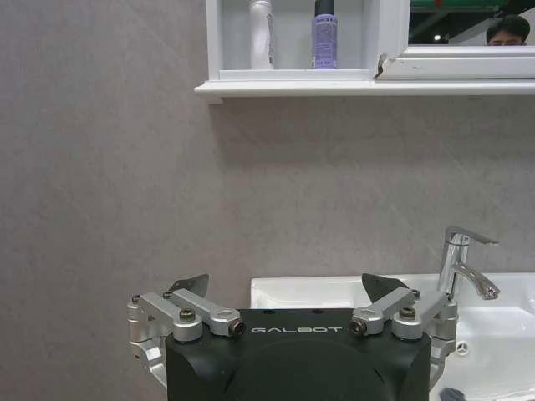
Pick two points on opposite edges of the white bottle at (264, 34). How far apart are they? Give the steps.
Real size: about 3.6 cm
Edge pixels: (251, 34), (272, 34)
Apparent size = 272 - 251 = 21 px
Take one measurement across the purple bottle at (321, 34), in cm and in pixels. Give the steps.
Real size: about 4.0 cm
Edge pixels: (313, 34), (336, 34)
Apparent size = 336 - 313 = 23 px
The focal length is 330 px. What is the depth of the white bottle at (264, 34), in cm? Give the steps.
Distance = focal length * real size / apparent size = 330 * 3.6 / 21 = 56.6 cm
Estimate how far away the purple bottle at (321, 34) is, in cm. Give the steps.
Distance = focal length * real size / apparent size = 330 * 4.0 / 23 = 57.4 cm
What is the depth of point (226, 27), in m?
0.622
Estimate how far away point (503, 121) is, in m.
0.666
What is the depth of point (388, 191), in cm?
68.8
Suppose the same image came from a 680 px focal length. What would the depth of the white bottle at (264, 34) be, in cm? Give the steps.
Distance = focal length * real size / apparent size = 680 * 3.6 / 21 = 116.6 cm
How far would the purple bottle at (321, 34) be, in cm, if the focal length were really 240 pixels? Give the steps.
Distance = focal length * real size / apparent size = 240 * 4.0 / 23 = 41.7 cm
